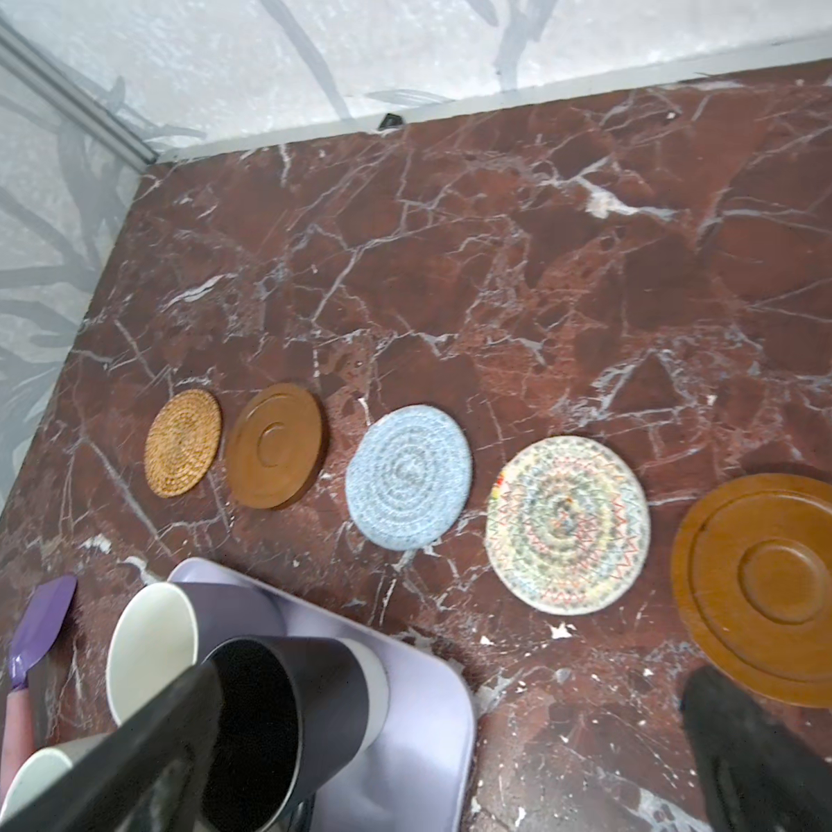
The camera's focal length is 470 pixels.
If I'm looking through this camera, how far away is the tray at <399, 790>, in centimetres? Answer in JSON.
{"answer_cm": 30.4}
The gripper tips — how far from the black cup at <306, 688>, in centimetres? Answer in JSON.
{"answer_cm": 18.8}
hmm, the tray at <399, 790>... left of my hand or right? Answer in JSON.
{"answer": "left"}
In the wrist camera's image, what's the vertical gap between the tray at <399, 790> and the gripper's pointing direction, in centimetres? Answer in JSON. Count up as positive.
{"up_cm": -25.1}
